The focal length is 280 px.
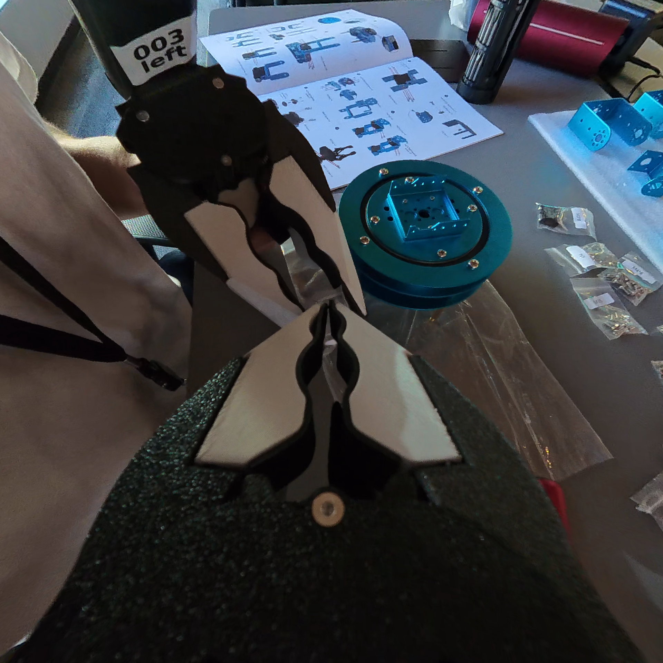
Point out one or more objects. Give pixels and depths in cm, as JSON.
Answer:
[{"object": "open instruction booklet", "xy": [358, 89], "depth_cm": 39.1}]

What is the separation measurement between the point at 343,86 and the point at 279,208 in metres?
0.36

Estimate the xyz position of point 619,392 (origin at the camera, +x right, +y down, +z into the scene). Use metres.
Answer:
(0.227, 0.048, 0.219)

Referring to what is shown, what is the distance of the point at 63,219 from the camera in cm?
18.1

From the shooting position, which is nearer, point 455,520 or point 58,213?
point 455,520

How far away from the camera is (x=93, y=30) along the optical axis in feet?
0.35

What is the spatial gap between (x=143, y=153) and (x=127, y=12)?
0.05 meters

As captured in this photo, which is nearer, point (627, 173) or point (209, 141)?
point (209, 141)

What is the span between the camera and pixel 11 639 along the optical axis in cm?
13.2

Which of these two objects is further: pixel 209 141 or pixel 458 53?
pixel 458 53

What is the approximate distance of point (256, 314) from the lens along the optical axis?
9.62 inches

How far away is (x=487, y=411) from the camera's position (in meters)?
0.21

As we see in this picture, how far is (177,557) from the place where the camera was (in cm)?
4.5

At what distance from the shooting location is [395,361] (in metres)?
0.09

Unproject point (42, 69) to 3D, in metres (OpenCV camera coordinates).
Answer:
(-1.737, -1.577, 1.675)

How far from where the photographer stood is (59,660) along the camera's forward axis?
0.120 feet

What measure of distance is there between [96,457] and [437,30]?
2.470 ft

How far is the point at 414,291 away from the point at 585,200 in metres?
0.29
